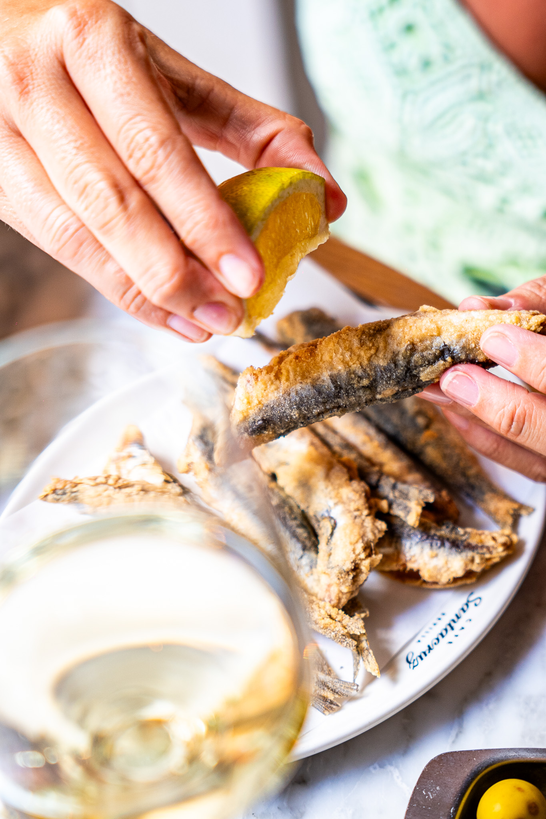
Out of the lemon wedge and point (2, 246), the one further from the camera is point (2, 246).
Of point (35, 622) and point (317, 542), the one with the larger depth is point (317, 542).
Measured in 3D, the distance from the lemon wedge at (277, 228) to point (2, 246) is 14 cm.
